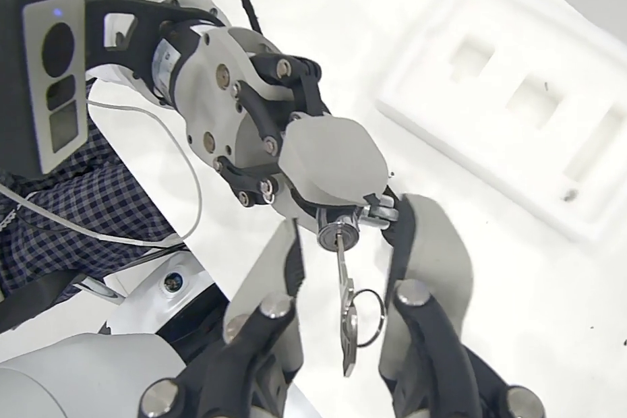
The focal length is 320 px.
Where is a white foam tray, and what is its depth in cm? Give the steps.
Location: (537, 107)
Opposite edges: (480, 178), (586, 20)
Span in pixels = sqrt((586 - 480)^2 + (178 - 20)^2) = 190 px
Actual span: about 22.3 cm
Distance = focal length * actual span / span in pixels = 320 * 22.3 / 190 = 37.6 cm
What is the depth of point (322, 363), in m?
0.439
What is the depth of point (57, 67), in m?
0.108
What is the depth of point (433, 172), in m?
0.419
